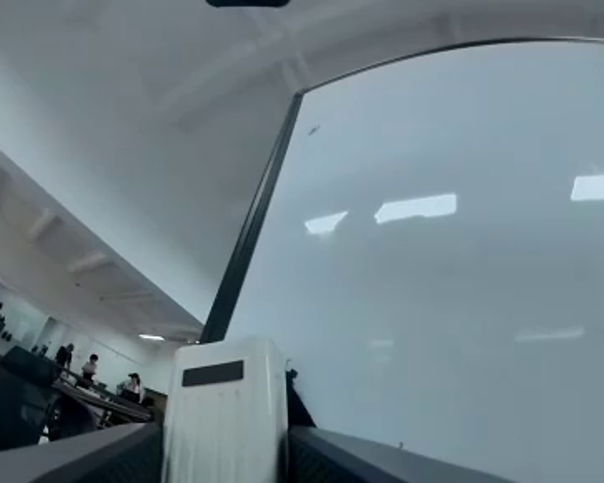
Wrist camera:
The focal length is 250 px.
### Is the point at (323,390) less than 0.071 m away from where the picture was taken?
No.

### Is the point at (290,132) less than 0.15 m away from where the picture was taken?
No.

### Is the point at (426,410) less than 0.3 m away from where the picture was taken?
Yes.

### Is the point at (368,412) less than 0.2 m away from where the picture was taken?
Yes.

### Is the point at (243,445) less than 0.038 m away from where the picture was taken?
No.

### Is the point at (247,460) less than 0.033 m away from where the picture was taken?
No.

